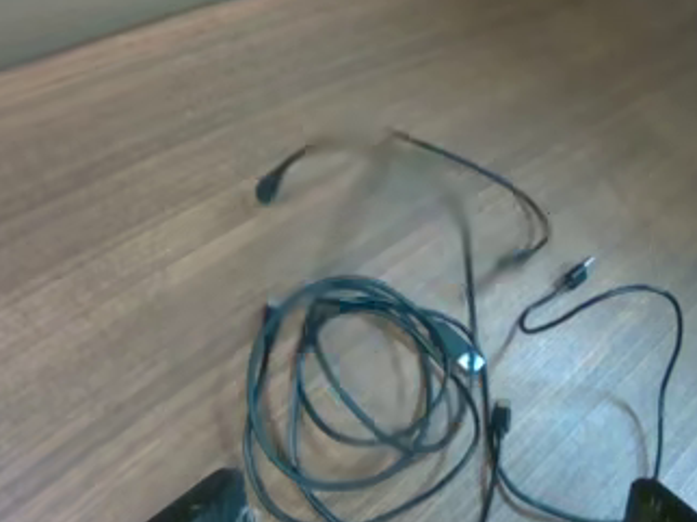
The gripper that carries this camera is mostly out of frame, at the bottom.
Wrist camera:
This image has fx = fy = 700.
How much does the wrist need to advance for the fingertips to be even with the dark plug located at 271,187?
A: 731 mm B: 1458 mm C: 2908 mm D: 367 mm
D
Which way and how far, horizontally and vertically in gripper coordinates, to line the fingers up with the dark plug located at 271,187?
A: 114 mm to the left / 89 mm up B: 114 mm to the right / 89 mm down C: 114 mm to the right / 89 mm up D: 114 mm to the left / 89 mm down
D
